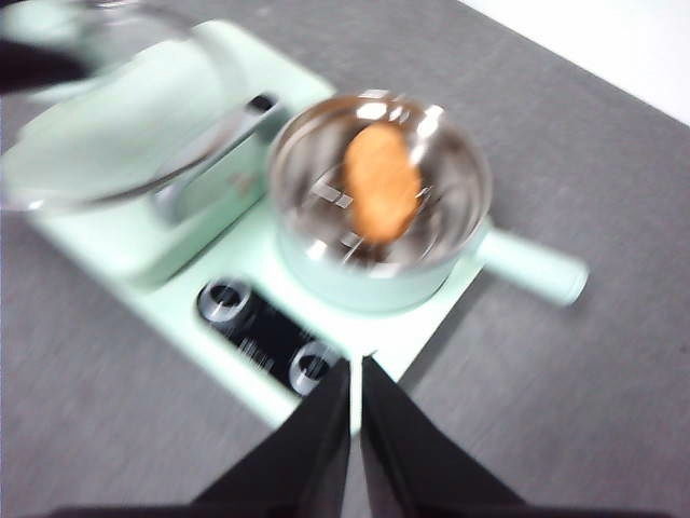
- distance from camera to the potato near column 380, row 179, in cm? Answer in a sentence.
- The estimated depth of the potato near column 380, row 179 from the camera is 34.7 centimeters.
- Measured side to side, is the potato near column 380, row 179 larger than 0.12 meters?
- No
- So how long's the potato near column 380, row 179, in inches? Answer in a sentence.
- The estimated length of the potato near column 380, row 179 is 3.6 inches.
